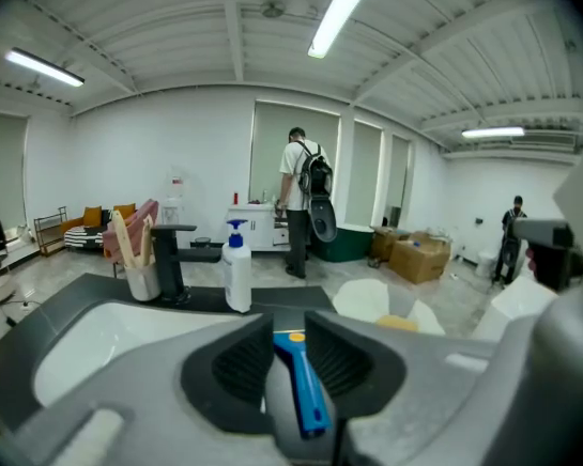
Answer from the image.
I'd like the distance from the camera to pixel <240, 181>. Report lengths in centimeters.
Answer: 238.2cm
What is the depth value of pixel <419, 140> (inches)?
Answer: 112.6in
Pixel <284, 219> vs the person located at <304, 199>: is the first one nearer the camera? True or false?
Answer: false
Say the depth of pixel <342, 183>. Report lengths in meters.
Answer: 2.777m
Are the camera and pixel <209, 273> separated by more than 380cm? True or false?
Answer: false
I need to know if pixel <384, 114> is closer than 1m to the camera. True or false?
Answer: false
